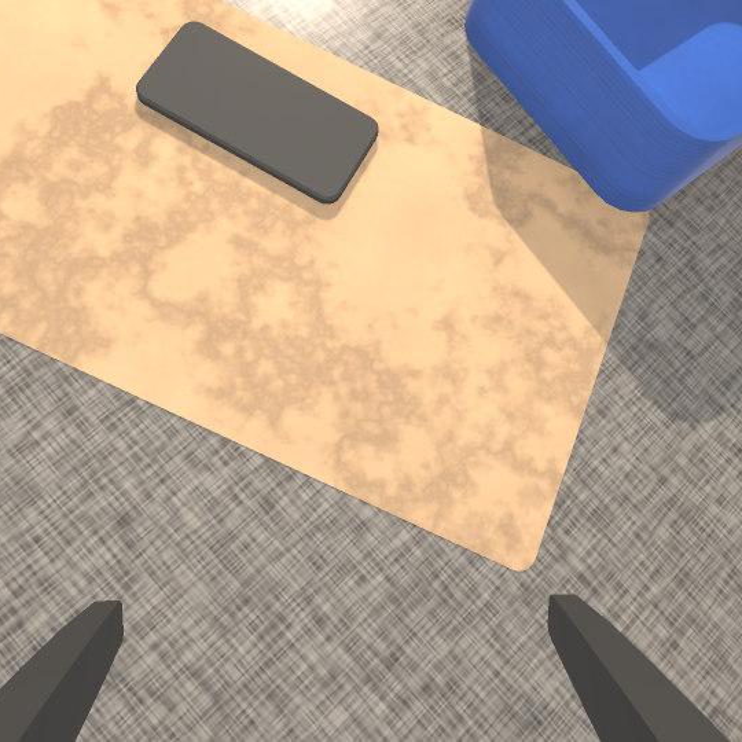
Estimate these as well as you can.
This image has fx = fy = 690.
Is the phone further left than the gripper is?

yes

Tell me whether the hand should shift up or down, as the wrist camera sees it, to point at the phone. Reply in plain English.

That's a move up.

relative position of the spot at pixel (463, 151) wrt fingertips in gripper coords
Report lengths in cm. Roughly is fine. Reply in plain English.

9 cm right, 16 cm up and 34 cm forward, gripper frame.

Is the gripper to the left of the spot at pixel (628, 568) in the image?

yes

Tell me how far the end effector's fingertips are from the spot at pixel (213, 514). Report lengths in cm. Roughly is fine. Reply in plain English.

About 24 cm.

If the end effector travels 20 cm straight along where it's pointed, does it stop short of the phone?

yes

